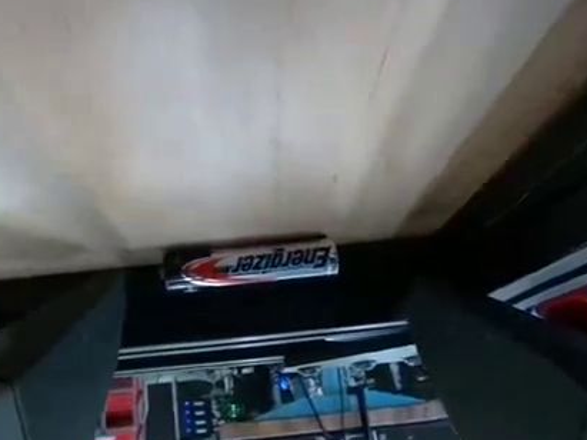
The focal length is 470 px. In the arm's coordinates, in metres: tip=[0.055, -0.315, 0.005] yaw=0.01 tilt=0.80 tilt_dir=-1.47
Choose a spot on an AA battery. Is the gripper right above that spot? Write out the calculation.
AA battery: at (250, 263)
Spot straight below the gripper: (272, 265)
Error right in the image: about -0.005 m
Error up in the image: about -0.002 m
Image right, in the arm's axes = (cos(yaw), sin(yaw)) = (cos(0.01), sin(0.01)) = (1.000, 0.010)
Image up, in the arm's axes = (-sin(yaw), cos(yaw)) = (-0.010, 1.000)
Move = error right * image right + error up * image up = -0.005 * (1.000, 0.010) + (-0.002) * (-0.010, 1.000) = (-0.005, -0.002) m
Goal = tip + move = (0.055, -0.315) + (-0.005, -0.002) = (0.050, -0.317) m
Length of the move = sqrt((-0.005)^2 + (-0.002)^2) = 0.005 m
Lined up (within 0.02 m)? 0.005 < 0.02, so yes
